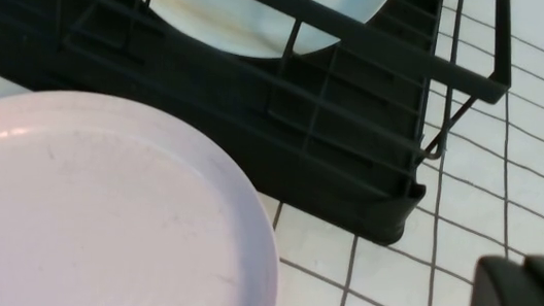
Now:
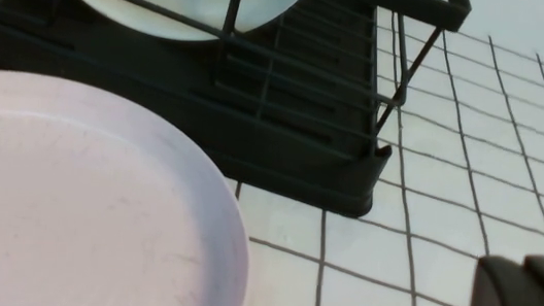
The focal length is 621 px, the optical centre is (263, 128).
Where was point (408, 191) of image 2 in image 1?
[440, 220]
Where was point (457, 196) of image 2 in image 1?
[488, 228]
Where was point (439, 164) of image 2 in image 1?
[476, 192]
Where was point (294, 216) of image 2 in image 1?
[327, 241]
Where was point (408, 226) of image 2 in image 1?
[434, 257]
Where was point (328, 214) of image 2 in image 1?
[359, 240]
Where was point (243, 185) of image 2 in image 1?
[284, 206]
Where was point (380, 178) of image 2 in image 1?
[415, 205]
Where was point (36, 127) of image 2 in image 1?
[106, 142]
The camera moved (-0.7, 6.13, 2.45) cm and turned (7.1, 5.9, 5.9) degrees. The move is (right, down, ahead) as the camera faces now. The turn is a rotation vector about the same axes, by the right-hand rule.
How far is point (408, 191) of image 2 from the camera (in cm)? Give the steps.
In image 1: (440, 220)
Lens distortion: small
Without the rotation = (440, 220) rotated by (-7.1, -5.9, -5.9) degrees = (388, 281)
Parallax in y = 281 - 191 = 90 px
Pixels from centre = 281 - 128 = 153 px
Depth = (focal length × move down - pixels from centre × move ahead) / parallax = (621 × 6.13 - 153 × 2.45) / 90 = (3806.73 - 374.85) / 90 = 3431.88 / 90 = 38.1 cm
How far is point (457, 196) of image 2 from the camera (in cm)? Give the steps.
In image 1: (488, 228)
Lens distortion: small
Without the rotation = (488, 228) rotated by (-7.1, -5.9, -5.9) degrees = (436, 284)
Parallax in y = 284 - 196 = 88 px
Pixels from centre = 284 - 128 = 156 px
Depth = (focal length × move down - pixels from centre × move ahead) / parallax = (621 × 6.13 - 156 × 2.45) / 88 = (3806.73 - 382.2) / 88 = 3424.53 / 88 = 38.9 cm
